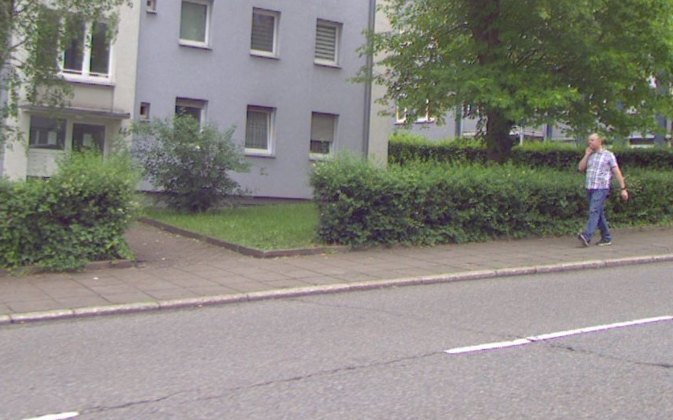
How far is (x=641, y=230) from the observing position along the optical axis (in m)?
15.8

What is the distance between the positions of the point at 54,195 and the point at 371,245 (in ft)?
17.0

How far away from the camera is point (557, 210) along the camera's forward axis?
1576 centimetres

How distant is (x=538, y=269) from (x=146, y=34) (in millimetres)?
12592

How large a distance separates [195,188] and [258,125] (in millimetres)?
5996

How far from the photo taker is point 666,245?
45.8ft

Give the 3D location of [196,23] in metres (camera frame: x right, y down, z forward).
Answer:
(-3.90, -4.98, 21.54)

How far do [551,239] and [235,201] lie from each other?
8.29 metres

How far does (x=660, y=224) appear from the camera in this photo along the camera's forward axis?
55.8 ft

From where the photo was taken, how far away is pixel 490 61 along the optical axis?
15726 mm

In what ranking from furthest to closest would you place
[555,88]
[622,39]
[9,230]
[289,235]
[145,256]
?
1. [622,39]
2. [555,88]
3. [289,235]
4. [145,256]
5. [9,230]

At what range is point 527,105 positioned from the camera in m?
15.8

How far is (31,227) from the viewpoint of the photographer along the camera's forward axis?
977cm

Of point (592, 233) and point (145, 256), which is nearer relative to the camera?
point (145, 256)

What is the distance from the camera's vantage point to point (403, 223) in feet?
43.8

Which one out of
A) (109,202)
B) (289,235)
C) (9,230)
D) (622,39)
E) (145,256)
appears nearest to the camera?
(9,230)

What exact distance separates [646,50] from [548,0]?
2.32 metres

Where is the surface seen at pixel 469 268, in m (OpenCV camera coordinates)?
(1.78, 0.74, 11.10)

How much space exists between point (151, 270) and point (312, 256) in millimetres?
2500

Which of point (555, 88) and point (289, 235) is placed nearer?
point (289, 235)

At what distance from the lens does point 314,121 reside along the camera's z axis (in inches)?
936

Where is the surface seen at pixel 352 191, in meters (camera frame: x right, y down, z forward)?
(0.22, -0.29, 12.47)

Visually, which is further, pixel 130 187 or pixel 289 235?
pixel 289 235
